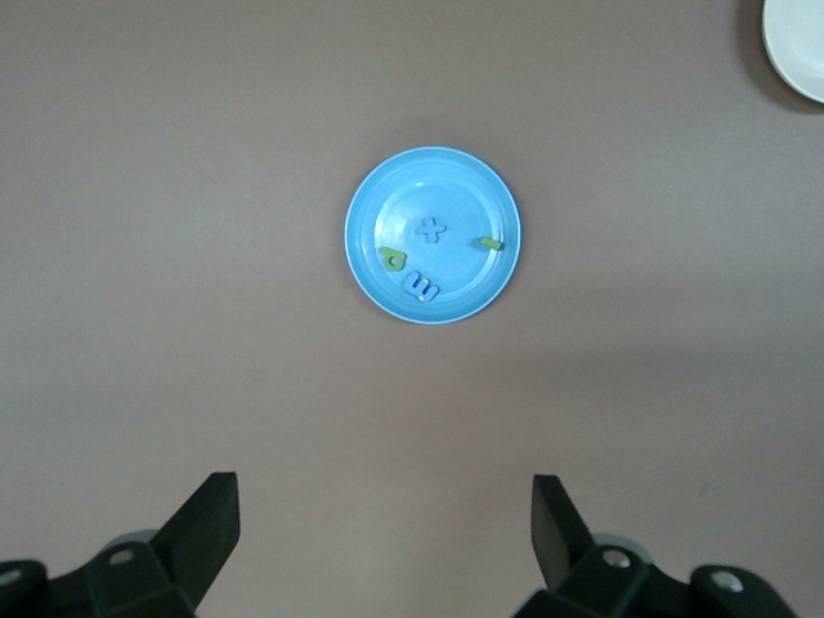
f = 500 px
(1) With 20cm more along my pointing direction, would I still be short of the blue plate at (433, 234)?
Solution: Yes
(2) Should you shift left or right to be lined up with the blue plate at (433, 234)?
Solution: Right, that's it.
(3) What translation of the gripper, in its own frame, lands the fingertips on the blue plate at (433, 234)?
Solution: Move 2.9cm right, 11.8cm up and 43.2cm forward.
